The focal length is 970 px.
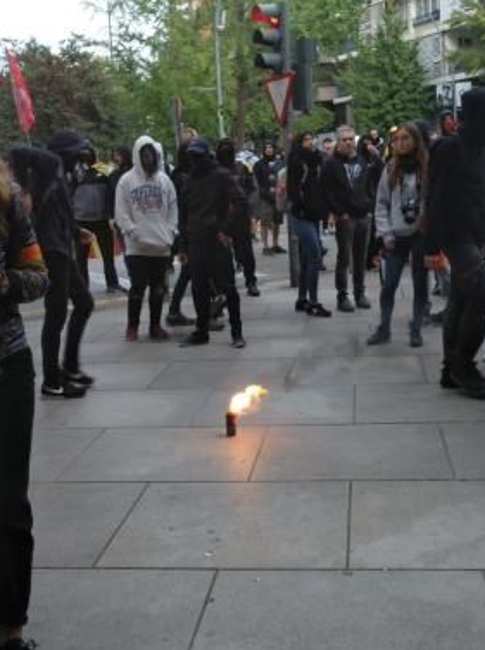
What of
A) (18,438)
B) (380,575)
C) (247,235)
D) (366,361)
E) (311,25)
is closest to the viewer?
(18,438)

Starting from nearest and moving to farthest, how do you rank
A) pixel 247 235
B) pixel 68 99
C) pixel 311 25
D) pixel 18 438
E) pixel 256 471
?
pixel 18 438
pixel 256 471
pixel 247 235
pixel 311 25
pixel 68 99

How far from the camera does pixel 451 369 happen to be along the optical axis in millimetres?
6500

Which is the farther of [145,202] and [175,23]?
[175,23]

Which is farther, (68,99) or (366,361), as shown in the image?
(68,99)

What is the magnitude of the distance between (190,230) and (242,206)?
115 cm

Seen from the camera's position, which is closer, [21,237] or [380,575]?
[21,237]

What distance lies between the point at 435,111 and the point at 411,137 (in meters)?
37.6

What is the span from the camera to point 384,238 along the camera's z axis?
808 cm

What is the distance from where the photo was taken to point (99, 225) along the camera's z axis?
1214 cm

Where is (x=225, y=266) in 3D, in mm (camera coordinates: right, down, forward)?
(-150, -514, 8449)

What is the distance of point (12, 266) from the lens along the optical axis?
119 inches

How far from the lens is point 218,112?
29.0 meters

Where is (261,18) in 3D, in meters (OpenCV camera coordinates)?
(0.24, -3.97, 12.37)

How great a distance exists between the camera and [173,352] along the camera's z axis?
845 cm

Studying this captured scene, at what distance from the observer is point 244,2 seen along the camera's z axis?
28.8 metres

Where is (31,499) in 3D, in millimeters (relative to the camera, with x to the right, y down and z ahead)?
(-1018, 841, 4746)

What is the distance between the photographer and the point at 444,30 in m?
42.8

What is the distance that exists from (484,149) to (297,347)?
2.70m

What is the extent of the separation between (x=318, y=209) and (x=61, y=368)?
142 inches

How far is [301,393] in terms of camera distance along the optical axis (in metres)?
6.65

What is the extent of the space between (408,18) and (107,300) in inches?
1586

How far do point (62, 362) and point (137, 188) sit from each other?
1828mm
